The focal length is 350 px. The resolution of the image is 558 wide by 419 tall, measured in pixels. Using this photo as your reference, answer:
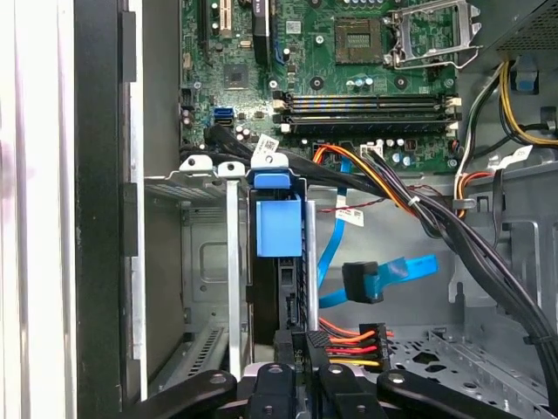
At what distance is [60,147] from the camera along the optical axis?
320 millimetres

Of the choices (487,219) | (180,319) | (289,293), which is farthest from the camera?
(180,319)

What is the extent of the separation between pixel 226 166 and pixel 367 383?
10.6 centimetres

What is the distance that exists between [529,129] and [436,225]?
0.539 feet

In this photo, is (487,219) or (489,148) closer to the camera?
(487,219)

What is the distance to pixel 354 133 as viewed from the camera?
29.3 centimetres

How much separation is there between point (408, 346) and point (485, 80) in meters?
0.249

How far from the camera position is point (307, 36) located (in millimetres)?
307

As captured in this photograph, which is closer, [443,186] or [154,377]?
[154,377]

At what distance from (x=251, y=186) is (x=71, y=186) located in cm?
23.8

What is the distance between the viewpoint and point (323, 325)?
217 mm

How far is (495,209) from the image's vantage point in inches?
9.33

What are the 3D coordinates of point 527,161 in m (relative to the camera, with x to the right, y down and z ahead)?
(0.163, -0.034, 0.223)

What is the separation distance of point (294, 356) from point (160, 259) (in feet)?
0.445

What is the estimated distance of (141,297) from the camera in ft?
0.489

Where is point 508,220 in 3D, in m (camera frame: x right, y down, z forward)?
(0.164, 0.005, 0.243)

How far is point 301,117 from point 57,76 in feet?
0.766

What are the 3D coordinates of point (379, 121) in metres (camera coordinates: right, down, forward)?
(0.082, -0.073, 0.275)

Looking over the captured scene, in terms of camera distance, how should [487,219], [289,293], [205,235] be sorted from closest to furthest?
[289,293]
[487,219]
[205,235]

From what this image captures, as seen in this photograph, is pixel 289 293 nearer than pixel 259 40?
Yes

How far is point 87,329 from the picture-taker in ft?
0.463

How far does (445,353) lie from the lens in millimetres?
274

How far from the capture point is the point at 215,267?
1.026 feet
